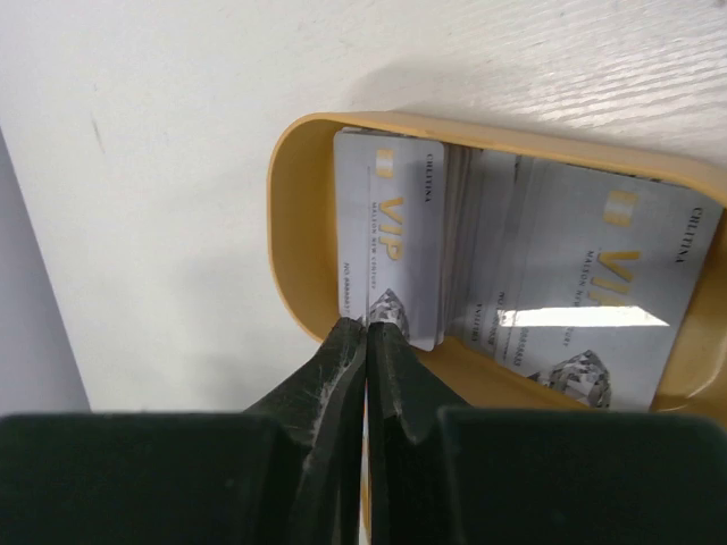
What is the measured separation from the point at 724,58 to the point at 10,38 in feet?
1.92

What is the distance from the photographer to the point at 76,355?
0.62 metres

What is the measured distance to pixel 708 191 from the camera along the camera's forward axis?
127 millimetres

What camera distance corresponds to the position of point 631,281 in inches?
6.34

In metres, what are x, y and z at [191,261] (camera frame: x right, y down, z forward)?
(-0.128, -0.008, 0.367)

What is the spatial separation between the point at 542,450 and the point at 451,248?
6.48 inches

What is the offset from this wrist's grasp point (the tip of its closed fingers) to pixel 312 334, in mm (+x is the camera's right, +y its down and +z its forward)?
(-24, 11, 77)

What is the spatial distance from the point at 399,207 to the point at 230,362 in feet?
0.75

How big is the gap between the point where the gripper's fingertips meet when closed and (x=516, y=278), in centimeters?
7.1

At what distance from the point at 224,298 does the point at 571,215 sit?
0.25 m

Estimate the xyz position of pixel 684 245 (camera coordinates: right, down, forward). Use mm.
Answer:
(99, -8, 148)

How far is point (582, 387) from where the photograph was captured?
182 millimetres

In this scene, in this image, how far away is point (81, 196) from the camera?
470mm

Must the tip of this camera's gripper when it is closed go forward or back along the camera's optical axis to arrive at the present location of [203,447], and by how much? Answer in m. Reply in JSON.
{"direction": "back", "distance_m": 0.117}

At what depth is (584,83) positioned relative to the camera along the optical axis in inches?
6.40

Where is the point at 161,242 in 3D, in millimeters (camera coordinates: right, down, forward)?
(-158, -24, 388)

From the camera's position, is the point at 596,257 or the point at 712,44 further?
the point at 596,257

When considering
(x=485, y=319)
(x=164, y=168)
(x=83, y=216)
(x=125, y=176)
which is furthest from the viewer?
(x=83, y=216)

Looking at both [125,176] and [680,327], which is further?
[125,176]

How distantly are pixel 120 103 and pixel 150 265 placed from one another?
0.13 meters

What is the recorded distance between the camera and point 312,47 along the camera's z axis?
234 millimetres

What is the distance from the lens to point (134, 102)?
1.174ft

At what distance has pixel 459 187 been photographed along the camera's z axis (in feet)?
0.61

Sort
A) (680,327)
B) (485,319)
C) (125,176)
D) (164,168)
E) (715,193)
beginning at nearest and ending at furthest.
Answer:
(715,193)
(680,327)
(485,319)
(164,168)
(125,176)

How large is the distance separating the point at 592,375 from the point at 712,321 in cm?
4.4

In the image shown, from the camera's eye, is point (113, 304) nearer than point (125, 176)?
No

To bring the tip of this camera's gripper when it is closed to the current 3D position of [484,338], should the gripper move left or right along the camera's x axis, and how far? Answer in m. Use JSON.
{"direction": "right", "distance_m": 0.050}
